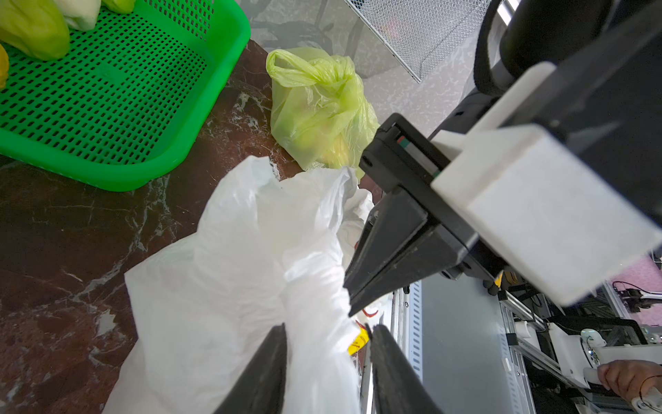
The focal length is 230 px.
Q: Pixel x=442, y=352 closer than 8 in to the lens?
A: no
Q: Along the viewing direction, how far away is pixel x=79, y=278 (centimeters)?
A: 23.1 cm
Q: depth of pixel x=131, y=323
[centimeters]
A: 24.0 cm
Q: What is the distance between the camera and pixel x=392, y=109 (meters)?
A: 0.661 m
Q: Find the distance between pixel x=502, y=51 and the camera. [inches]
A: 4.9 in
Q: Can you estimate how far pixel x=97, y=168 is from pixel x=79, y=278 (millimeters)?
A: 116 mm
